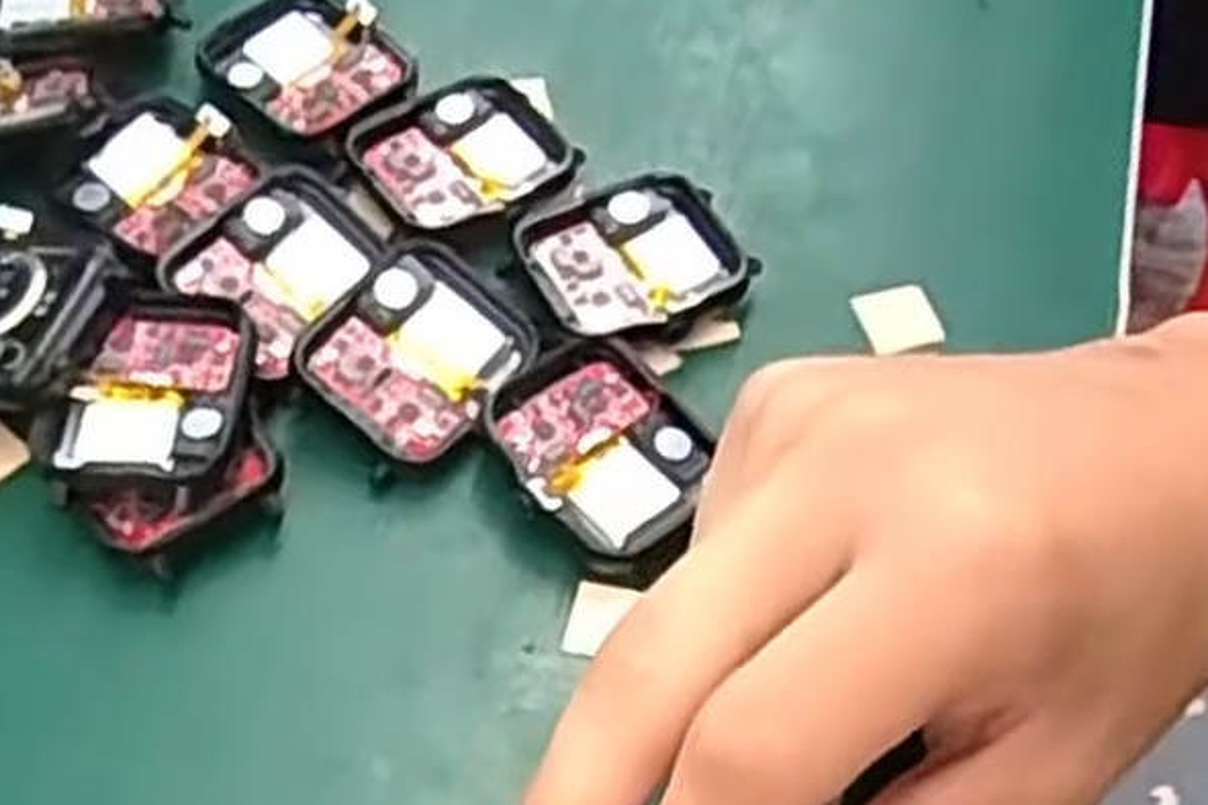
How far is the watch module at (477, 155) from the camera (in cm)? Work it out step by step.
Edges: (375, 202), (552, 112)
Physical span: about 4.3 cm
Apparent span = sqrt((552 - 375)^2 + (202 - 112)^2) = 199 px
Focal length: about 1570 px
Depth = focal length * physical span / apparent span = 1570 * 4.3 / 199 = 33.9 cm
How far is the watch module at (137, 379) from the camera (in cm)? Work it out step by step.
Edges: (62, 393), (250, 393)
Physical span: about 3.5 cm
Apparent span = 250 - 62 = 188 px
Depth = focal length * physical span / apparent span = 1570 * 3.5 / 188 = 29.2 cm
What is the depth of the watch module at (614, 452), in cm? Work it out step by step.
Edges: (512, 379), (677, 544)
Physical span: about 4.4 cm
Apparent span = sqrt((677 - 512)^2 + (544 - 379)^2) = 233 px
Depth = focal length * physical span / apparent span = 1570 * 4.4 / 233 = 29.6 cm
